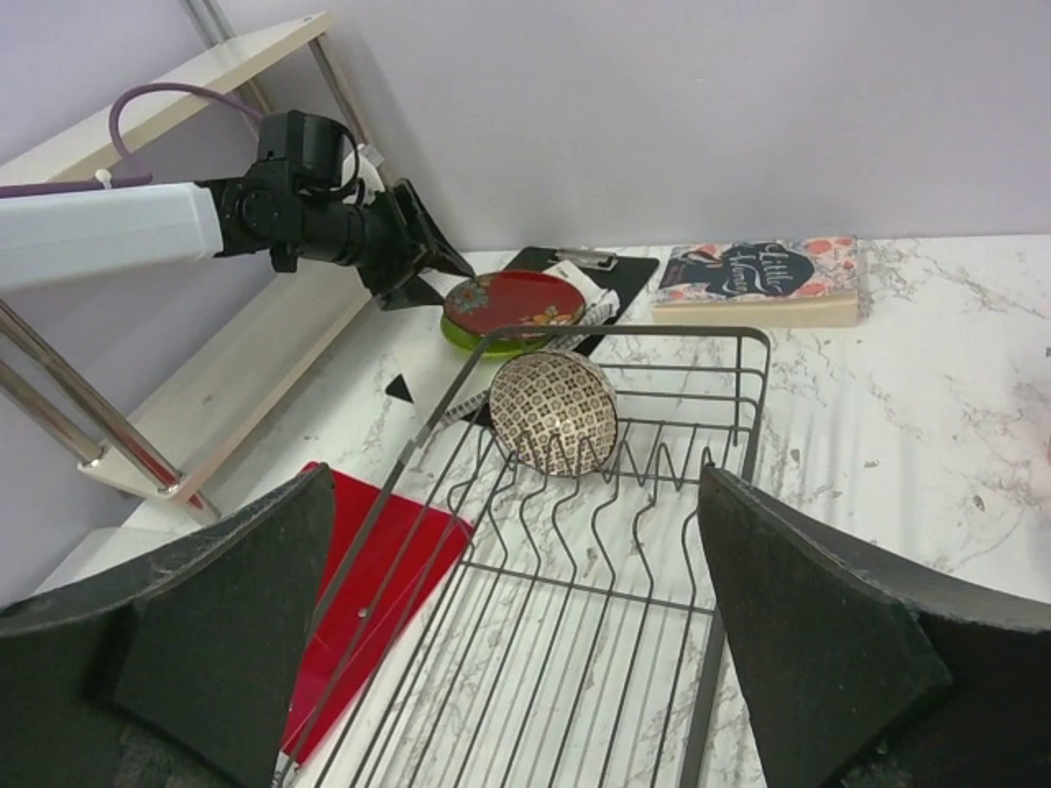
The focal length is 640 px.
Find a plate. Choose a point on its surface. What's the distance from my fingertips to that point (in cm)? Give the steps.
Where the fingertips would meet: pixel (514, 485), depth ≈ 14.9 cm
Plate: pixel (490, 302), depth ≈ 74.5 cm
Forward = object depth - fingertip depth = 74.5 - 14.9 = 59.6 cm
Right of the fingertips ≈ -3.6 cm
Down from the fingertips ≈ -12.8 cm
Total distance = √(forward² + right² + down²) = √(59.6² + (-3.6)² + (-12.8)²) = 61.1 cm
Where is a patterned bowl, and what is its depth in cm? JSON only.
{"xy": [552, 401], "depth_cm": 53.0}
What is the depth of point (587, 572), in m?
0.51
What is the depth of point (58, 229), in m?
0.39
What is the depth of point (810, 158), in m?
0.67
